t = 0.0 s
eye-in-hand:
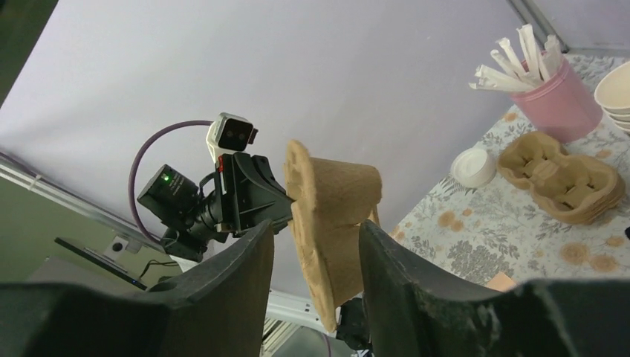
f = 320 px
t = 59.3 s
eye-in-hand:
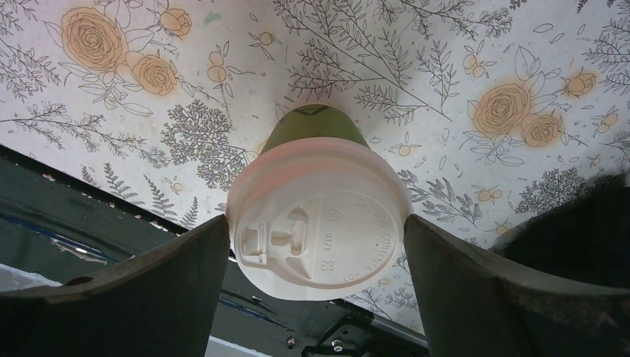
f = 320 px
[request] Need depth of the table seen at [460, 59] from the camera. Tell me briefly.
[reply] Maybe 22.2 centimeters.
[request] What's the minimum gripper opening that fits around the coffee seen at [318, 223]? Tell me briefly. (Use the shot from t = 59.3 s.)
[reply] I'd say 7.9 centimeters.
